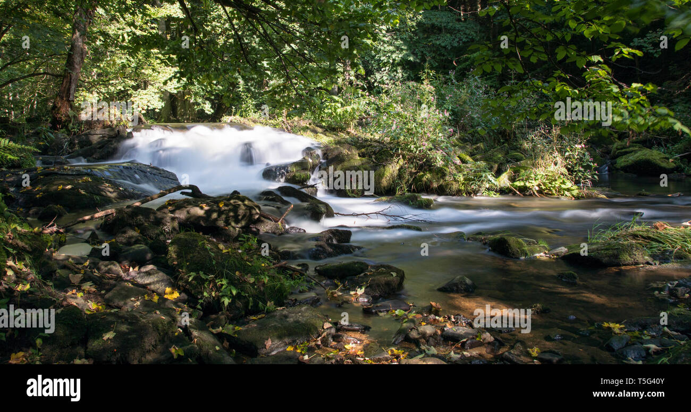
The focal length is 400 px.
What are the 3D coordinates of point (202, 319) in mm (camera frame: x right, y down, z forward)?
(-1408, 1113, 3967)

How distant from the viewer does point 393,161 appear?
526 inches

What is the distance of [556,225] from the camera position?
9.23 m

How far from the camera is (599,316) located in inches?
174

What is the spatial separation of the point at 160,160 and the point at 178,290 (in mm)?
10672

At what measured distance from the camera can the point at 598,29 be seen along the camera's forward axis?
3.39 m

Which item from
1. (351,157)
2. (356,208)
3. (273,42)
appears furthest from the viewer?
(351,157)

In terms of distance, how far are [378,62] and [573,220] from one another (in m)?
17.5

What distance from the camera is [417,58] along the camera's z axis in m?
24.6

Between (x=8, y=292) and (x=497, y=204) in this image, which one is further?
(x=497, y=204)

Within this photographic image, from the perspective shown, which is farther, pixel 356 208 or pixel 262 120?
pixel 262 120

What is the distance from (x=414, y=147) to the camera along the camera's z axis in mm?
13031

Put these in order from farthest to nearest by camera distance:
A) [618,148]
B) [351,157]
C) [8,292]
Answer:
[618,148], [351,157], [8,292]

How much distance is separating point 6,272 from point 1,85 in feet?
21.4

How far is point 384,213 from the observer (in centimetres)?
978

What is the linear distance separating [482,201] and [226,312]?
9.86 meters

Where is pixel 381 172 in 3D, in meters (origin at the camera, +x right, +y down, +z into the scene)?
(1.19, -1.09, 13.13)

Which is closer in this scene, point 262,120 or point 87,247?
point 87,247

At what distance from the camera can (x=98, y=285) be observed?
4012 mm

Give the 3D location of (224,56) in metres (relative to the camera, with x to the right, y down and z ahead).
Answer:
(-1.94, -2.40, 6.47)

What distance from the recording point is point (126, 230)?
5723 mm

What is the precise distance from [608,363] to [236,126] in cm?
1629

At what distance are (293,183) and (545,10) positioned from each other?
720 inches
